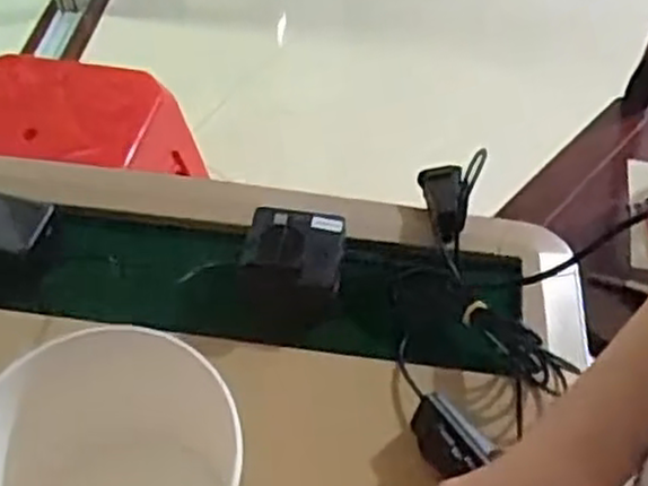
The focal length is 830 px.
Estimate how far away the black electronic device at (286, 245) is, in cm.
67.1
